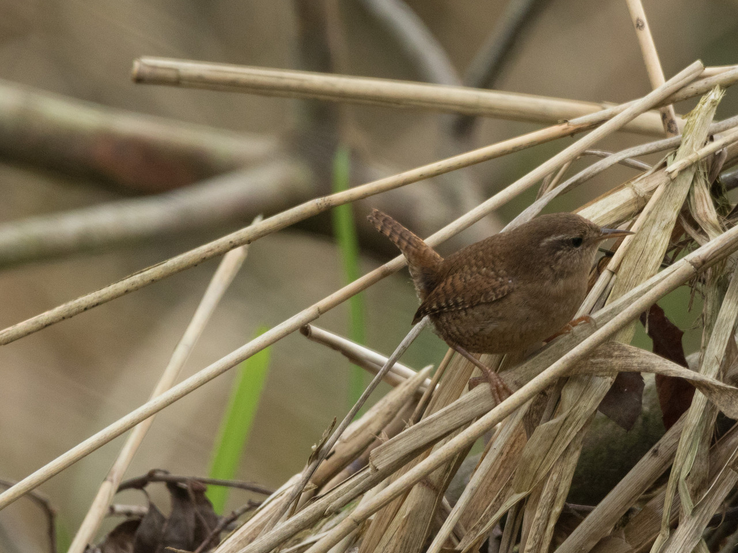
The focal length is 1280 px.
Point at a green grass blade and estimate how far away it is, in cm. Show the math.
Location: (349, 262)
Edge pixels: (340, 145), (358, 396)
Size in pixels = √((358 - 340)² + (396 - 145)²) = 252 px
Actual size ≈ 9.5 cm
Distance = focal length · actual size / size in pixels = 1280 · 9.5 / 252 = 48.3 cm
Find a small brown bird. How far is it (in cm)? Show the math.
Location: (501, 283)
Edge pixels: (418, 297), (628, 233)
Size in pixels = √((628 - 418)² + (297 - 233)²) = 220 px
Actual size ≈ 7.7 cm
Distance = focal length · actual size / size in pixels = 1280 · 7.7 / 220 = 44.8 cm
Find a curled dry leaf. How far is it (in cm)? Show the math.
Location: (674, 353)
Edge pixels: (657, 305), (677, 420)
Size in pixels = √((677 - 657)² + (420 - 305)²) = 117 px
Actual size ≈ 3.6 cm
Distance = focal length · actual size / size in pixels = 1280 · 3.6 / 117 = 39.4 cm
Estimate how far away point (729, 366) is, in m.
0.381
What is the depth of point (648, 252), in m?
0.391
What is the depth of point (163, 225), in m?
0.618
